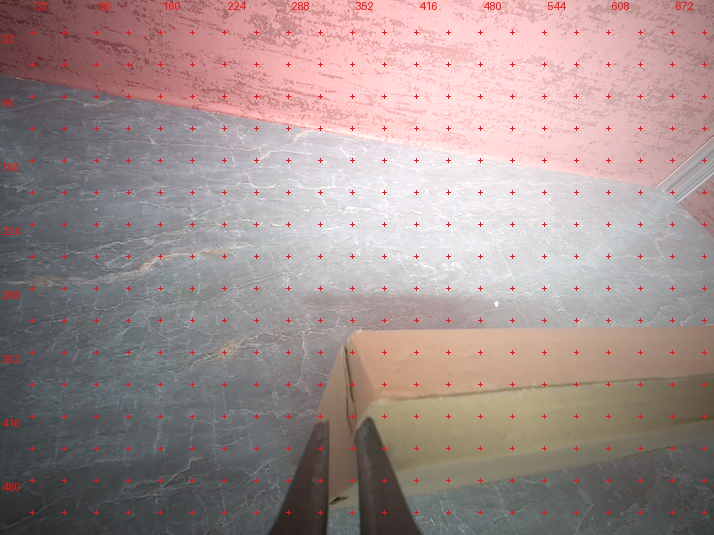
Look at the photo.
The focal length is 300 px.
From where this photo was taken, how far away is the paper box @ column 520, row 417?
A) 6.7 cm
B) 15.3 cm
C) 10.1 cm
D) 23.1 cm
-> C
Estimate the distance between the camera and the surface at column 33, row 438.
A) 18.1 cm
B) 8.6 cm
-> A
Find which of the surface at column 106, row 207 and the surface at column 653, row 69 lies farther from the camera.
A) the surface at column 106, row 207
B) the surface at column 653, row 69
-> B
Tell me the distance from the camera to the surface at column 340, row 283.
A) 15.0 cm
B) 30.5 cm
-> B
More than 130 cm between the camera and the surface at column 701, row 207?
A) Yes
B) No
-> B
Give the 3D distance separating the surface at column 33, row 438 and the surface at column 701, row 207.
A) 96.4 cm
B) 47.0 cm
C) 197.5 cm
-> A
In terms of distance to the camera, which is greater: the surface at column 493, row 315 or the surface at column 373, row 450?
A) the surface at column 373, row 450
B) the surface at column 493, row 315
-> B
